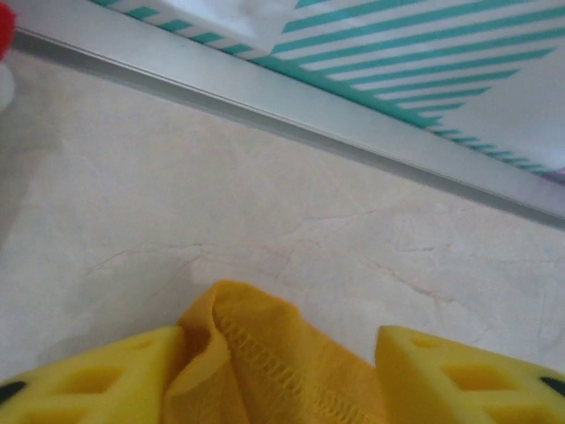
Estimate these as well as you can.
Pick the farther one: the spot at x=445, y=141 or the metal rail at pixel x=308, y=124. Tell me briefly.
The spot at x=445, y=141, by depth.

Please report the distance between the lens and the spot at x=94, y=167. Roughly is fine. Tell me briefly.
Roughly 10 cm from the viewpoint.

The metal rail at pixel x=308, y=124 to the spot at x=94, y=167, how far? Roughly is fine. Tell me briefly.
About 8 cm.

